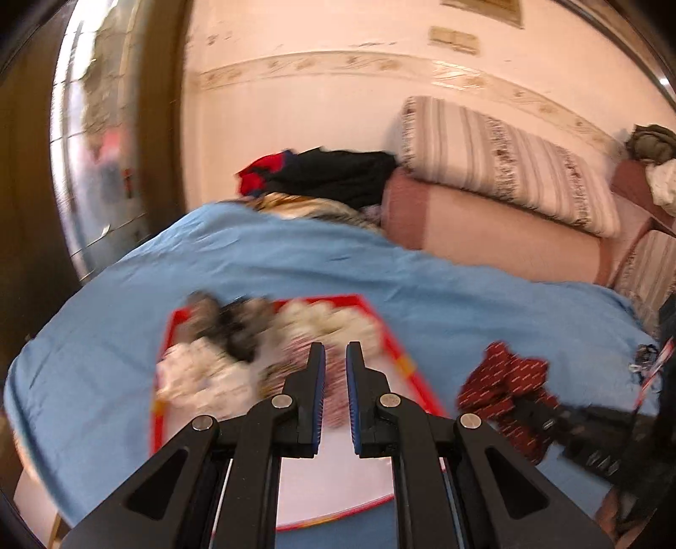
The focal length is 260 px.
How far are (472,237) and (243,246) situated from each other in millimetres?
543

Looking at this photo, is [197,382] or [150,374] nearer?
[197,382]

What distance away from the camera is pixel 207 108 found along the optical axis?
2.693 ft

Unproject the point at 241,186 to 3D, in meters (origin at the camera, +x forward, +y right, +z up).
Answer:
(0.856, -0.344, 0.351)

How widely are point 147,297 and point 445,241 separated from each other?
2.127 ft

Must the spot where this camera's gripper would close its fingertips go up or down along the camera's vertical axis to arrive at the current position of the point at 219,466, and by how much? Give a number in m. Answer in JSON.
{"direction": "down", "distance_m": 0.019}

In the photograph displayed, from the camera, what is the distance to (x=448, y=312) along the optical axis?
0.398 metres

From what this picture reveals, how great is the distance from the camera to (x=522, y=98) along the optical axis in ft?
1.787

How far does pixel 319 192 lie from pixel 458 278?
42.1cm

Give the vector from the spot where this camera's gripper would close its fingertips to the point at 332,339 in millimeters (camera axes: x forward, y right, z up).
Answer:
(148, -4, -26)

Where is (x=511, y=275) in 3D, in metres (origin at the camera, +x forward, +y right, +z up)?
(0.547, 0.442, 0.018)

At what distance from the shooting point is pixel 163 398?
17.1cm

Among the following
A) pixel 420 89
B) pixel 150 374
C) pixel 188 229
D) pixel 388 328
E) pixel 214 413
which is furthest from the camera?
pixel 420 89

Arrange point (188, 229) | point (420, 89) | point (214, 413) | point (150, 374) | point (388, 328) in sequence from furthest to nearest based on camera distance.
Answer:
point (420, 89) > point (188, 229) > point (388, 328) > point (150, 374) > point (214, 413)

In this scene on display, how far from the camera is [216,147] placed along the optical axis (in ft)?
3.007

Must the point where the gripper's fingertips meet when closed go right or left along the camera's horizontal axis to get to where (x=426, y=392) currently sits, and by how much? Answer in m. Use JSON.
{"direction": "right", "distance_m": 0.092}

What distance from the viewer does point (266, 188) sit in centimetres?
72.1

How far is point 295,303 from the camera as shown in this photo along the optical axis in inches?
12.77

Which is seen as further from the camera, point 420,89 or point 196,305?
point 420,89

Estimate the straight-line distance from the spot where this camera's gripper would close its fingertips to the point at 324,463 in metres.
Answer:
0.134

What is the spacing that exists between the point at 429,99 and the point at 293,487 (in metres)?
0.842

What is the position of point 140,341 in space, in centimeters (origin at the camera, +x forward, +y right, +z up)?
(26.6, -26.1, -7.7)

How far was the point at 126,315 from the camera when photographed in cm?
30.1

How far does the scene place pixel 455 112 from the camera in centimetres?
54.3

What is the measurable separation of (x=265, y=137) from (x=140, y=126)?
506 millimetres

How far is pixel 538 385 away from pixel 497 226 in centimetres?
55.4

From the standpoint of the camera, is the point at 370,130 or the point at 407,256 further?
the point at 370,130
